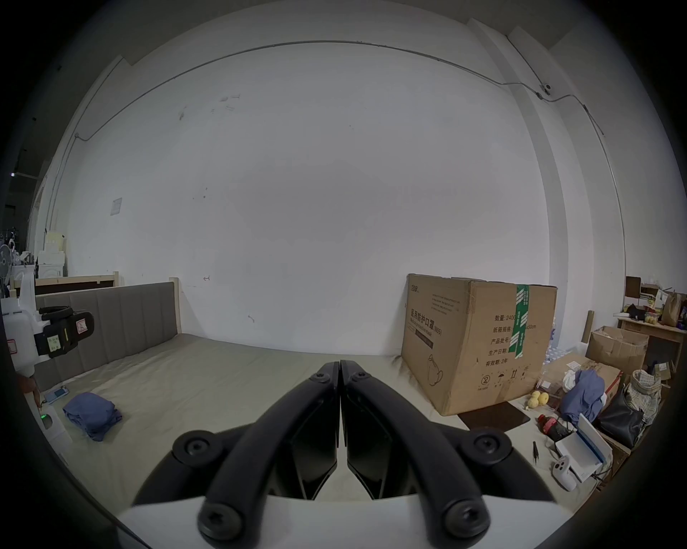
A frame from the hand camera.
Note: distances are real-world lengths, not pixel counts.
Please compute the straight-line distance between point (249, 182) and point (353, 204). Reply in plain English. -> The vector from point (249, 182) to point (353, 204) has a length of 67.3 cm.
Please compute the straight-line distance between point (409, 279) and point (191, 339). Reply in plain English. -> The vector from point (409, 279) to point (191, 339) has a length of 143.2 cm.
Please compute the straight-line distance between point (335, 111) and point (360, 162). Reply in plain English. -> The vector from point (335, 111) to point (360, 162) has a length of 46.6 cm.
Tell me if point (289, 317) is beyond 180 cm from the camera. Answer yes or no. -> no
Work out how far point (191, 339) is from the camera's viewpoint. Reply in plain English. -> The image puts point (191, 339) at a depth of 105.0 cm.
